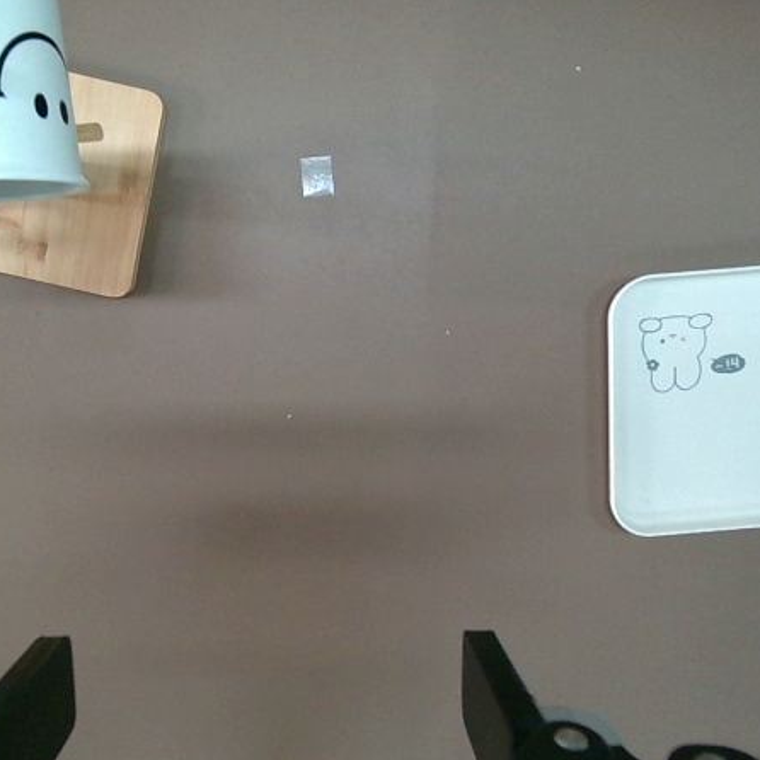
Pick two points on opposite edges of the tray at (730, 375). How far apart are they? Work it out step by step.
Physical size ≈ 21.9 cm
Edges: (729, 270), (734, 529)
Apparent size = sqrt((734 - 729)^2 + (529 - 270)^2) = 259 px
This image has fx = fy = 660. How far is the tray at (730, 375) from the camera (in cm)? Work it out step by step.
Depth = focal length * physical size / apparent size = 660 * 21.9 / 259 = 55.8 cm
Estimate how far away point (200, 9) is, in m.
0.497
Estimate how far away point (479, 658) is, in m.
0.134
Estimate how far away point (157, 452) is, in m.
0.553
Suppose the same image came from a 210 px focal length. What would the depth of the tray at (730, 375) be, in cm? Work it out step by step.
Depth = focal length * physical size / apparent size = 210 * 21.9 / 259 = 17.8 cm
